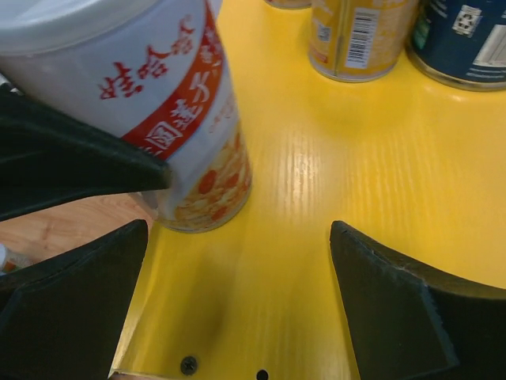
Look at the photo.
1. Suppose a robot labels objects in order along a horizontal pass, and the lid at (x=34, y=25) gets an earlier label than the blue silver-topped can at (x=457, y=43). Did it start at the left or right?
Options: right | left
left
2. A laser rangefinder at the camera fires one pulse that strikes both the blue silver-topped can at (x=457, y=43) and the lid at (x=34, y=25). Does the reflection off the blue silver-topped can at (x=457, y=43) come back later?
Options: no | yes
yes
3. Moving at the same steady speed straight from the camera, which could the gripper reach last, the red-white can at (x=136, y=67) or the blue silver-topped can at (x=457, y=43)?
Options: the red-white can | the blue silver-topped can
the blue silver-topped can
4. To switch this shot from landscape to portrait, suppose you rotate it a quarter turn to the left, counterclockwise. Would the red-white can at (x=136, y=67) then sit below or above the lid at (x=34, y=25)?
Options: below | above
above
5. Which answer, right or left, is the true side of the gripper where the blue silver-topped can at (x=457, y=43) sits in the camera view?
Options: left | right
right
